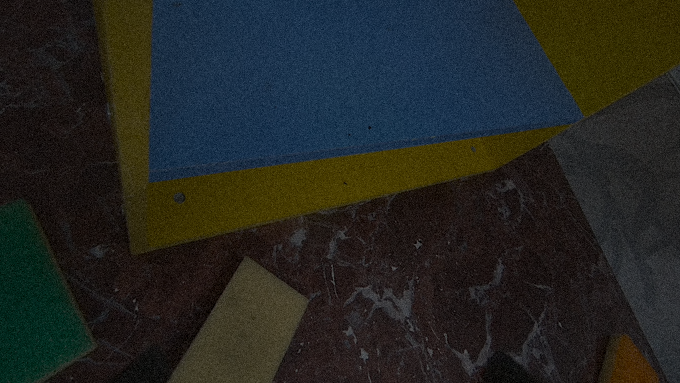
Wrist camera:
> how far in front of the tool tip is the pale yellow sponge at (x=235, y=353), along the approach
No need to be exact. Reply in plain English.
Still 12 cm.
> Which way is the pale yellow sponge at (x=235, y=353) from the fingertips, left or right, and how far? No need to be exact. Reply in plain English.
That's 7 cm to the left.
